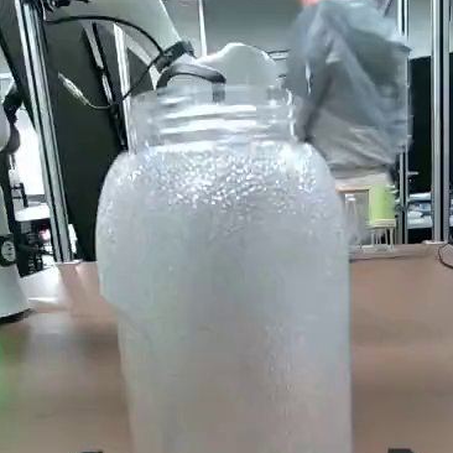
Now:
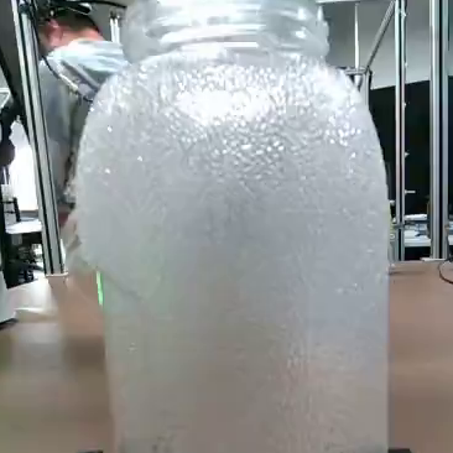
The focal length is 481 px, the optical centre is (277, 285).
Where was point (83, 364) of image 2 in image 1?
[95, 354]
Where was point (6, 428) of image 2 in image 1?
[29, 416]
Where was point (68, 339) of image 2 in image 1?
[80, 329]
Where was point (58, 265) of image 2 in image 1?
[68, 252]
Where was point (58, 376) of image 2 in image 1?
[73, 366]
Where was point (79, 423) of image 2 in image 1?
[95, 411]
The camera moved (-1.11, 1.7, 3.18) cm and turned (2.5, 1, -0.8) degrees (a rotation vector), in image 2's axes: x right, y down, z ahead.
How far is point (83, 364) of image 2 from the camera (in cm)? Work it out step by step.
Same point in image 1: (95, 354)
Lens distortion: small
With the camera's turn undone = (95, 354) rotated by (-2.5, -1, 0.8) degrees = (83, 373)
Shift in y = 373 - 364 = 9 px, too small to triangulate
Depth by eye ≈ 60.8 cm
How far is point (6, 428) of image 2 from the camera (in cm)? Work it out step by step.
Same point in image 1: (29, 416)
Lens distortion: small
With the camera's turn undone = (29, 416) rotated by (-2.5, -1, 0.8) degrees = (13, 437)
Shift in y = 437 - 428 = 9 px, too small to triangulate
Depth by eye ≈ 43.3 cm
